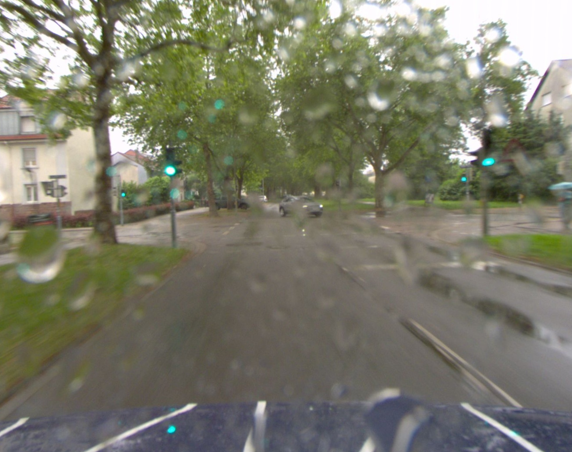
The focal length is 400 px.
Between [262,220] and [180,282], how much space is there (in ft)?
66.0

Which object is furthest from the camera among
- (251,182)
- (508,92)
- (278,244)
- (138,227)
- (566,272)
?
(251,182)

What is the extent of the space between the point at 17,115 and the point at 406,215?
3242cm

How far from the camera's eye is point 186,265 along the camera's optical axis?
33.9ft

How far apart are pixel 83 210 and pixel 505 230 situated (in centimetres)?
3235

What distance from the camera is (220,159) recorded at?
43440 mm

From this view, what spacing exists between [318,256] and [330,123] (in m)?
24.6

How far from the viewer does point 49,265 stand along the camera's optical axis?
10.3m

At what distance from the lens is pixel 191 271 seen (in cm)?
952

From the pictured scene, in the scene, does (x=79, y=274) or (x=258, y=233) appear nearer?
(x=79, y=274)

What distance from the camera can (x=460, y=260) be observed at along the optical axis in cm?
1005

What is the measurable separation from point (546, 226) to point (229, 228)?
14959mm

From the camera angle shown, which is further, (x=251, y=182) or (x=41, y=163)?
(x=251, y=182)

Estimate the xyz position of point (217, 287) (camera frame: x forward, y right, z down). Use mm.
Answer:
(7709, -1370, 1183)

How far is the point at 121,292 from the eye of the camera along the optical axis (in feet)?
22.0

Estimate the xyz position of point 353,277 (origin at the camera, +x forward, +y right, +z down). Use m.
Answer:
(8.38, 1.34, 1.05)

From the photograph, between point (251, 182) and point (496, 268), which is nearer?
point (496, 268)

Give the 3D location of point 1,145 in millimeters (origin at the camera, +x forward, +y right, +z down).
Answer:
(31146, -23746, -6660)

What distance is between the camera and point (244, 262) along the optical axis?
10584mm

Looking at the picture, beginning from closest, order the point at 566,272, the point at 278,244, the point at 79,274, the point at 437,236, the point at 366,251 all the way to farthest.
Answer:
the point at 566,272 → the point at 79,274 → the point at 366,251 → the point at 278,244 → the point at 437,236

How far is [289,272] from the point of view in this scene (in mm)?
9011

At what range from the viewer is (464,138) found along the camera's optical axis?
3574 centimetres

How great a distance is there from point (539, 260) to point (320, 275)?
4.66 meters
